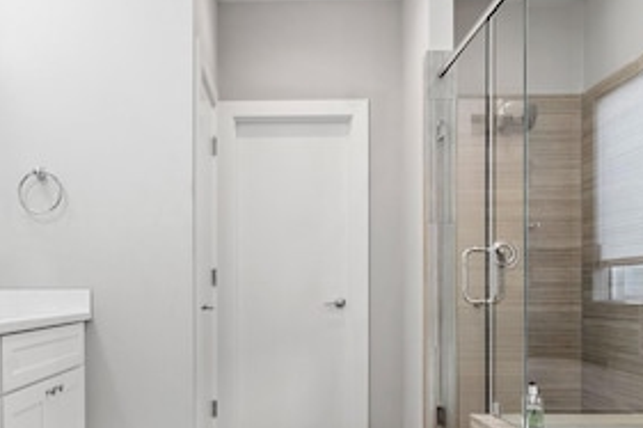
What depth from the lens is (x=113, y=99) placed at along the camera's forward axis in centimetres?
273

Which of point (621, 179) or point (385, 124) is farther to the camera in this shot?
point (385, 124)

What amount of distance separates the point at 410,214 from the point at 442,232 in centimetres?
51

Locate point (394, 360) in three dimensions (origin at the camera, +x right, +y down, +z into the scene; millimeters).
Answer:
(409, 844, 3801)

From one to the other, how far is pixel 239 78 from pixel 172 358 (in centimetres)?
186

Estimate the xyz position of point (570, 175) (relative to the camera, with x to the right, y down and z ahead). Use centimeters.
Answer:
(78, -11, 222)

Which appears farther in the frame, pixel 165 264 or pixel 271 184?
pixel 271 184

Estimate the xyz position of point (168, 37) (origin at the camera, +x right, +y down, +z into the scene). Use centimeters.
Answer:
(-63, -71, 277)

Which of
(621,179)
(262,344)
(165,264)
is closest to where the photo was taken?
(621,179)

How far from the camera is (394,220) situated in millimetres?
3906

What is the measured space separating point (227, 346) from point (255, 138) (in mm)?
1220

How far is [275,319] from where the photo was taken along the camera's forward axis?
388 centimetres

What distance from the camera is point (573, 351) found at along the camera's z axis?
2.16 meters

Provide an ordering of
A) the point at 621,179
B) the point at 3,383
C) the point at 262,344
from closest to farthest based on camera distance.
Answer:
the point at 3,383 < the point at 621,179 < the point at 262,344

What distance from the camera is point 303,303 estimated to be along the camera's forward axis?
12.8 ft

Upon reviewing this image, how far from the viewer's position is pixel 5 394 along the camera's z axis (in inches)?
71.3

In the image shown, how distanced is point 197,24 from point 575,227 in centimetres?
181

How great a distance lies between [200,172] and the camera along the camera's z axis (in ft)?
9.91

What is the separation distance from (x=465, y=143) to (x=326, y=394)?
1.77 m

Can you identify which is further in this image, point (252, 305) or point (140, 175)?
point (252, 305)

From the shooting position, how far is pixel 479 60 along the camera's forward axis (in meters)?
2.68

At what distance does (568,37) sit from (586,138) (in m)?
0.32

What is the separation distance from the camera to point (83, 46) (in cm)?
274
